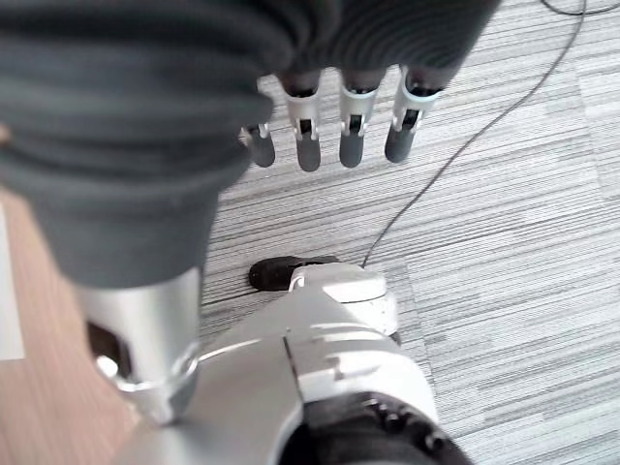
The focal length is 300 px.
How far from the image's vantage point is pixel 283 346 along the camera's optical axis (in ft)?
0.40

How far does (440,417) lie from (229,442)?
2.219ft

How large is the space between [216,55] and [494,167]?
69.4 cm

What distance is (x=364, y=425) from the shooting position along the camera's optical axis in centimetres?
8.6

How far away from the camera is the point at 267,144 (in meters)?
0.16

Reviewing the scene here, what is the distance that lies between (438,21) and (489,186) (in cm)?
63.8

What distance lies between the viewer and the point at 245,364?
114 mm

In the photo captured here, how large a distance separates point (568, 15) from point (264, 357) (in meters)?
0.89

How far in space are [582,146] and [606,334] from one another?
38.3 cm

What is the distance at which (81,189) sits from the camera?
0.05 m

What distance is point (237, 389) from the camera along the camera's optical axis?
101mm

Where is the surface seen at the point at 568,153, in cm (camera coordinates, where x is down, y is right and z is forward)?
(-18.5, 53.7, 60.1)

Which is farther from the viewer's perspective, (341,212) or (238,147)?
(341,212)

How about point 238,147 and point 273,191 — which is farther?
point 273,191

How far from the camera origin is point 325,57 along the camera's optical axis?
0.08 meters

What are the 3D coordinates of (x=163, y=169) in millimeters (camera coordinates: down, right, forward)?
(-13, -22, 50)

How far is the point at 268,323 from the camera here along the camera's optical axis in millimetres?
163

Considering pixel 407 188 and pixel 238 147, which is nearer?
pixel 238 147

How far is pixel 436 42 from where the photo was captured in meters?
0.08

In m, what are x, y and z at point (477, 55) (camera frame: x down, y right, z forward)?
(-0.372, 0.353, 0.594)

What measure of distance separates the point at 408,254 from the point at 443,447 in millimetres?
548
